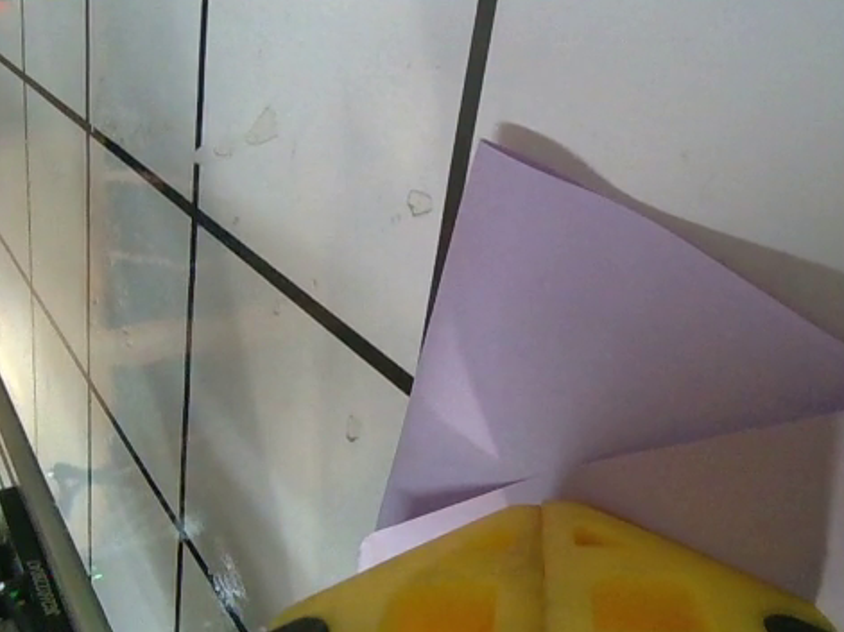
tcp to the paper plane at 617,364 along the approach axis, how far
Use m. 0.005
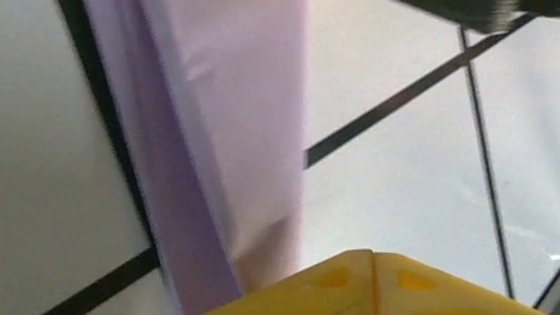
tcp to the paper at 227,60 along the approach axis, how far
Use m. 0.026
